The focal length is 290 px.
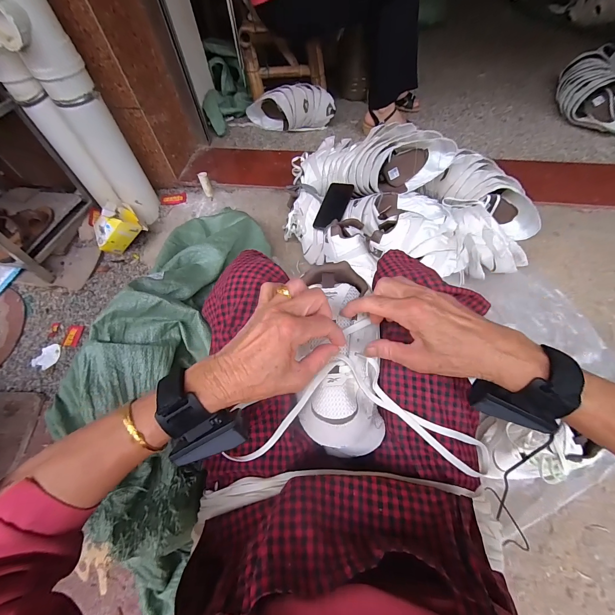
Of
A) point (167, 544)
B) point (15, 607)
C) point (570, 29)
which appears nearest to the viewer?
point (15, 607)

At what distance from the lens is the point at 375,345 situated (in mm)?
305

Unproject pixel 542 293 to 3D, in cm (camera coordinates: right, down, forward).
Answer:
(62.7, -3.8, 77.4)

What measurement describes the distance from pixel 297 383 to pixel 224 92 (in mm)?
1403

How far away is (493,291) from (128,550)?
92.9cm

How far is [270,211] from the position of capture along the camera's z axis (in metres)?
0.98

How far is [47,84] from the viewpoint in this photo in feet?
2.27

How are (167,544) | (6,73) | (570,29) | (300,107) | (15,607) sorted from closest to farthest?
(15,607), (167,544), (6,73), (300,107), (570,29)

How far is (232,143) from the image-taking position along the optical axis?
1.14 meters

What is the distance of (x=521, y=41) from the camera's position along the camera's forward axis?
1407 millimetres

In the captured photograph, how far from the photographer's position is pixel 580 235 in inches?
34.04

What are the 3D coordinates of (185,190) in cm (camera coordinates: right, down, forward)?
(-44.6, -42.8, 106.1)

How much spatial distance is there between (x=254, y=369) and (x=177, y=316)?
332 mm

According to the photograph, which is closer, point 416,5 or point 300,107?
point 416,5

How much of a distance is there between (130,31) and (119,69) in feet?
0.37

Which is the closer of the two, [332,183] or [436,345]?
[436,345]

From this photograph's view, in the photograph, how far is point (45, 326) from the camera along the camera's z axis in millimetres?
901

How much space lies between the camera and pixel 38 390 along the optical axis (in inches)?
31.64

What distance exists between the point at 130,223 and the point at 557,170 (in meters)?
1.39

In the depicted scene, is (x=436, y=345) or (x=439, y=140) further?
(x=439, y=140)

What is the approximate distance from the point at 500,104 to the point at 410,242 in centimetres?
102.7

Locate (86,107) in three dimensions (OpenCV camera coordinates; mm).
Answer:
(-573, -518, 750)

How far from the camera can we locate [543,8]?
4.970 ft
